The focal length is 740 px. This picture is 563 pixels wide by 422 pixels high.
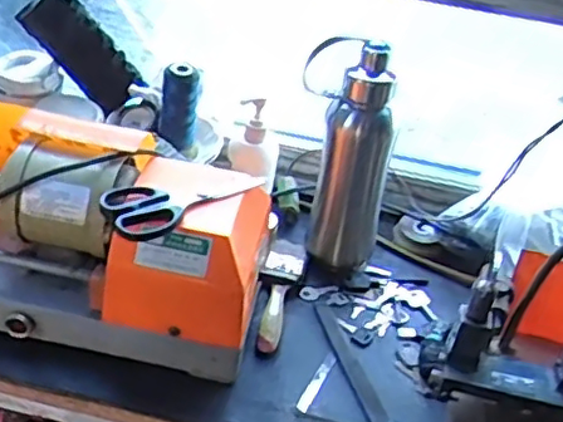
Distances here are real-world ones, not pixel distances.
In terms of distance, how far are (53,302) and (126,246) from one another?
4.64 inches

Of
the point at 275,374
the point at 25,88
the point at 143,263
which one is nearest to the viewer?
the point at 143,263

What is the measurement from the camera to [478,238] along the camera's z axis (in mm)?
801

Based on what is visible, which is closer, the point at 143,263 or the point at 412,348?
the point at 143,263

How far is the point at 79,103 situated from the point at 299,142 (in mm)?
262

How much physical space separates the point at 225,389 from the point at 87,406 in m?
0.133

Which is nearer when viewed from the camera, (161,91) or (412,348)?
(412,348)

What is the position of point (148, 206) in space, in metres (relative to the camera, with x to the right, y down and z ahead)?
(-0.116, -0.004, 0.640)

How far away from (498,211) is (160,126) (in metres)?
0.380

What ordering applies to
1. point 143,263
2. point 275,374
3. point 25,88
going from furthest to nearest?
point 25,88, point 275,374, point 143,263

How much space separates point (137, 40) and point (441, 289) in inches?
17.65

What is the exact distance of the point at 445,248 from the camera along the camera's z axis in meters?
0.826

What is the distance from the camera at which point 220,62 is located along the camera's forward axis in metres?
0.887

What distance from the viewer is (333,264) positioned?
82.9 cm

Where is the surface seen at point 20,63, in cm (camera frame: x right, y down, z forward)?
(-30.0, -17.0, 83.8)

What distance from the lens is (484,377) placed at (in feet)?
2.046

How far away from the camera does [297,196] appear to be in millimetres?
871

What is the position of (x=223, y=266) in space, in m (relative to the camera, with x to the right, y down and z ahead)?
(-0.051, 0.049, 0.646)

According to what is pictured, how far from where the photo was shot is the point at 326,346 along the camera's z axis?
749 millimetres

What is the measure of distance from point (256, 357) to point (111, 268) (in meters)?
0.178

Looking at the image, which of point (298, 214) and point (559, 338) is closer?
point (559, 338)

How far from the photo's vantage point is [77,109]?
839mm

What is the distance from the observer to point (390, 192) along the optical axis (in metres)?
0.861
